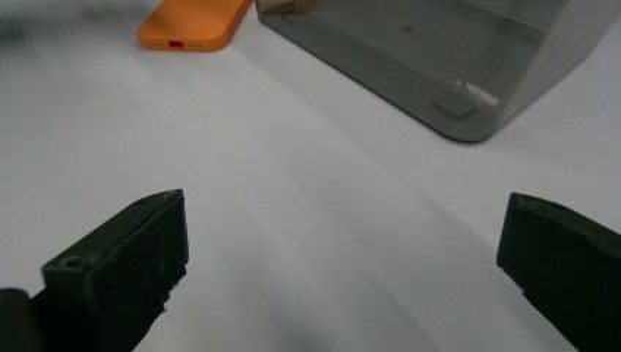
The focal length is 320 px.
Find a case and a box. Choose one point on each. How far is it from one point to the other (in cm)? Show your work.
Case: pixel (194, 22), depth ≈ 26.4 cm
Box: pixel (440, 52), depth ≈ 24.0 cm
Gap in the image plane ≈ 19.8 cm
Depth gap = 26.4 - 24.0 = 2.4 cm
Straight-line distance = √(gap in the image plane² + depth gap²) = √(19.8² + 2.4²) = 19.9 cm
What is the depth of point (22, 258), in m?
0.147
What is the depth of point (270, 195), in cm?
16.4
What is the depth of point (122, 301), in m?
0.062
